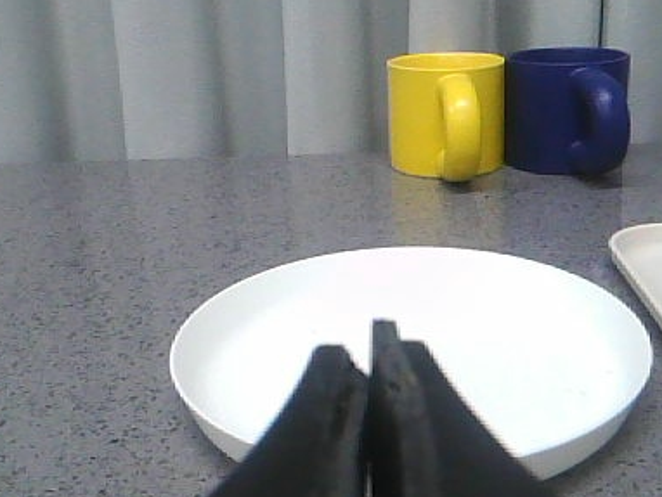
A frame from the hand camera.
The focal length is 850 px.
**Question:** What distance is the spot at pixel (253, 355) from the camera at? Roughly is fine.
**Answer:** 368 mm

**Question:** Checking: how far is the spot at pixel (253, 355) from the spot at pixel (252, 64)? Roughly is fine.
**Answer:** 401 mm

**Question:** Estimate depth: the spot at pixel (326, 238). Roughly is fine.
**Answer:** 513 mm

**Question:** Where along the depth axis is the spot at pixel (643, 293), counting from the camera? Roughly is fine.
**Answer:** 376 mm

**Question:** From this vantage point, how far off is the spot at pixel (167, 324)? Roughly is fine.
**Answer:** 411 mm

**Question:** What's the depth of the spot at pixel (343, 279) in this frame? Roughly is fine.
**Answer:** 424 mm

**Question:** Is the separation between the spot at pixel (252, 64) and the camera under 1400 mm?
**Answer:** yes

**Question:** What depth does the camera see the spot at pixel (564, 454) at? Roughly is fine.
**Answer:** 268 mm

